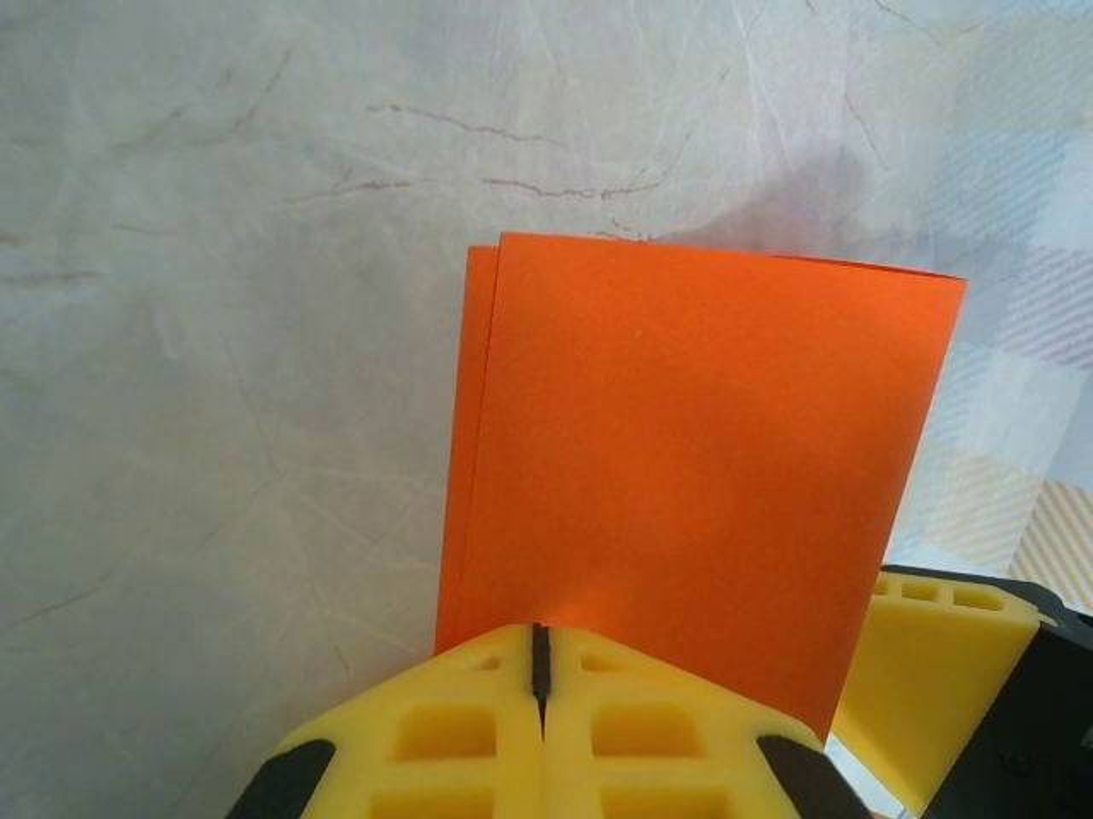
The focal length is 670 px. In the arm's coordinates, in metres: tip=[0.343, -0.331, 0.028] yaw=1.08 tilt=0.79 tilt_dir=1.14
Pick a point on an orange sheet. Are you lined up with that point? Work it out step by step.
Orange sheet: pixel (689, 422)
Going straight down, the gripper lands at: (509, 641)
Offset right in the image ~ 0.026 m
Offset up in the image ~ 0.030 m
Image right, in the arm's axes = (cos(yaw), sin(yaw)) = (cos(1.08), sin(1.08)) = (0.471, 0.882)
Image up, in the arm's axes = (-sin(yaw), cos(yaw)) = (-0.882, 0.471)
Move = offset right * image right + offset up * image up = 0.026 * (0.471, 0.882) + 0.030 * (-0.882, 0.471) = (-0.014, 0.037) m
New position = tip + move = (0.343, -0.331) + (-0.014, 0.037) = (0.329, -0.294) m
Distance to move = sqrt((-0.014)**2 + 0.037**2) = 0.040 m
Lined up (within 0.02 m)? 0.040 >= 0.02, so no
